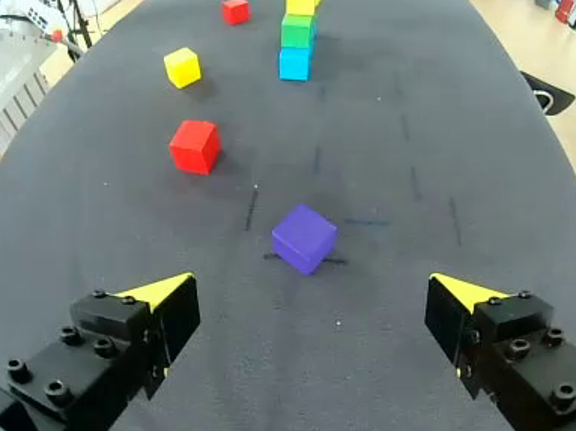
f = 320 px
Input: So which is further, pixel (239, 370) or pixel (95, 320)?
Output: pixel (239, 370)
Input: Tell me the distance from the viewpoint to pixel (275, 26). (Unit: centimeters) Number only.
Output: 38.7
Input: Report the depth value at pixel (154, 209). (Unit: centimeters) Number only.
Output: 24.2
Input: Is it pixel (217, 320) or pixel (97, 15) that's closer to the camera?
Output: pixel (217, 320)
Input: How far does the camera sit from pixel (345, 233) (centimeters)? Number only.
Output: 22.6
